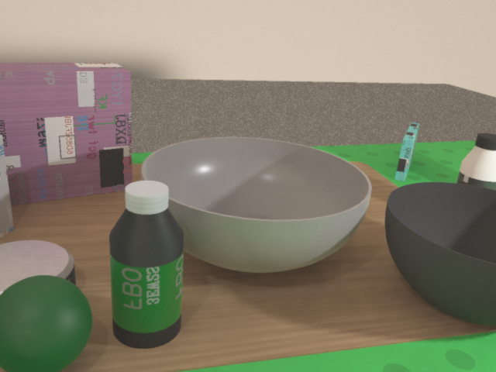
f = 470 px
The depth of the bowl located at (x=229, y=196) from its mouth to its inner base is 79 millimetres.
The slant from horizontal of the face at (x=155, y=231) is 60°.
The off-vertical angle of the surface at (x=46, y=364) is 11°.
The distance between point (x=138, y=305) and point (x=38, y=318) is 69 millimetres.
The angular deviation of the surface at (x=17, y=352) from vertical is 12°.
